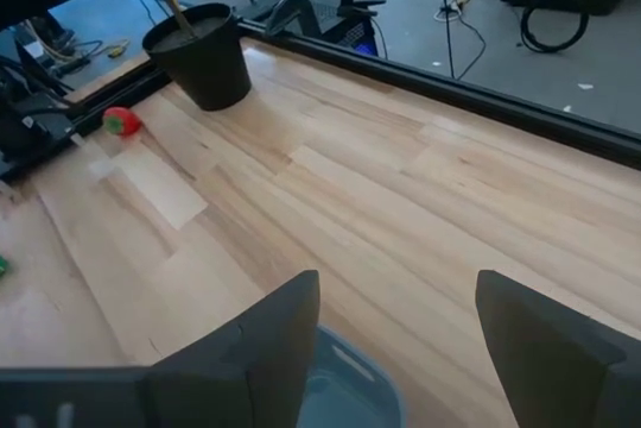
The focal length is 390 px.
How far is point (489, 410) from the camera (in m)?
0.232
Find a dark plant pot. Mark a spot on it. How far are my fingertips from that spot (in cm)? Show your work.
Where the fingertips would meet: at (404, 282), depth ≈ 10.9 cm
Dark plant pot: at (202, 60), depth ≈ 45.6 cm
Ahead = object depth − fingertip depth = 45.6 − 10.9 = 34.7 cm
Right of the fingertips ≈ -20.7 cm
Down from the fingertips ≈ -20.5 cm
Distance = √(ahead² + right² + down²) = √(34.7² + (-20.7)² + (-20.5)²) = 45.3 cm
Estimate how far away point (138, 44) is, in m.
2.969
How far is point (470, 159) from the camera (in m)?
0.367
